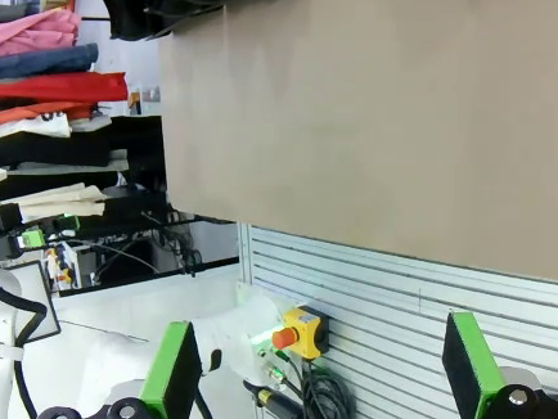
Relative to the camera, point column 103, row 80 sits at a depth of 196.4 cm.
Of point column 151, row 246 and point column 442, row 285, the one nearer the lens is point column 442, row 285.
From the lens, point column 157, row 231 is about 349.7 cm away.
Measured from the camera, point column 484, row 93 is 41.6 cm away.
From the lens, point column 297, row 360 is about 92.5 cm away.
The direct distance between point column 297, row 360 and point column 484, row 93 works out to 68.2 cm.
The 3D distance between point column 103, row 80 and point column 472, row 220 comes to 190.7 cm.
